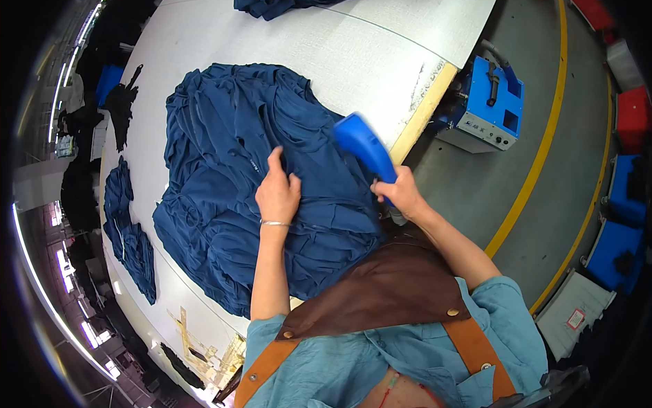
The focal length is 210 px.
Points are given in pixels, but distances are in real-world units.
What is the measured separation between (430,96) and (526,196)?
50.13 inches

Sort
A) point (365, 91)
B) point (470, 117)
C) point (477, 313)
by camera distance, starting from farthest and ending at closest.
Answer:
point (470, 117), point (365, 91), point (477, 313)

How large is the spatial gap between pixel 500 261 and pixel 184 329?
223.8 cm

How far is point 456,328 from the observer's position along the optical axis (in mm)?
171

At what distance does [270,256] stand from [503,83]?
98.3 cm

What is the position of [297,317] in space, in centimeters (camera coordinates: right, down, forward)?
(-4.4, 16.8, 28.2)

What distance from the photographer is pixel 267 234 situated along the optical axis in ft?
1.20

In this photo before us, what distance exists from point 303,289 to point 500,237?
4.608 ft

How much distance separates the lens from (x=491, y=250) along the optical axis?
1.16m

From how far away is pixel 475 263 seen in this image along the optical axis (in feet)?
0.98

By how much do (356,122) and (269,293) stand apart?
0.34 meters

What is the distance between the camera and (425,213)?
0.35 m

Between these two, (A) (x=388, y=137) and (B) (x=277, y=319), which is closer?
(B) (x=277, y=319)

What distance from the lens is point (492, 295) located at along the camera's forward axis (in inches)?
9.21

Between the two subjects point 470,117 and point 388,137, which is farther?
point 470,117

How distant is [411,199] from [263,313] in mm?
340

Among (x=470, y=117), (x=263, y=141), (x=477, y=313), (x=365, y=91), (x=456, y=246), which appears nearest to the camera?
(x=477, y=313)

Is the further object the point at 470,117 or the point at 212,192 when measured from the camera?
the point at 470,117

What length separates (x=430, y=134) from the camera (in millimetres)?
1016

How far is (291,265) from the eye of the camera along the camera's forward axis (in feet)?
1.40

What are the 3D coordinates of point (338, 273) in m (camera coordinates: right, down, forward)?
(0.027, 0.152, 0.447)

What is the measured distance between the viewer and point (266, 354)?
0.735 feet

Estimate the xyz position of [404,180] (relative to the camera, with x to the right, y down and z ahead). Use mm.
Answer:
(139, -41, 360)
